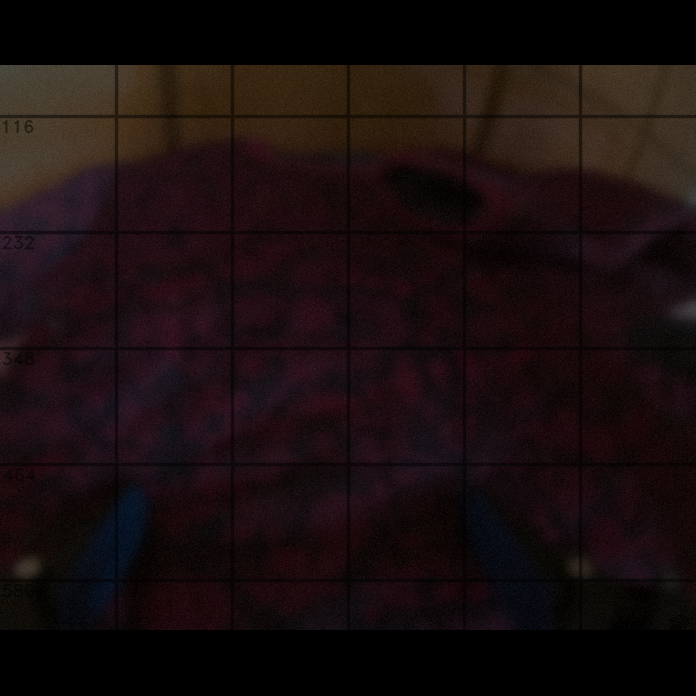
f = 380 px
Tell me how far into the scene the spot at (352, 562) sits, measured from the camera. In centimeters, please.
8.6 cm
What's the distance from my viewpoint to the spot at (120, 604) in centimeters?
7.0 cm
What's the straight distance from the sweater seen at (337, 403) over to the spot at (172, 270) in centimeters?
8.9 cm
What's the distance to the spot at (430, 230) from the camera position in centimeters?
19.6 cm
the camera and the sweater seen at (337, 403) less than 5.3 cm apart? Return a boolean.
False
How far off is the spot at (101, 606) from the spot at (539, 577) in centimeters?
10.2 cm
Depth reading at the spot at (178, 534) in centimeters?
8.7 cm
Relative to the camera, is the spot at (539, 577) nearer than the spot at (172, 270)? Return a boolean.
True
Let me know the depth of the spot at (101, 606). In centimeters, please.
5.9 cm
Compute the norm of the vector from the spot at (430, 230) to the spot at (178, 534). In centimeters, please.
18.3 cm
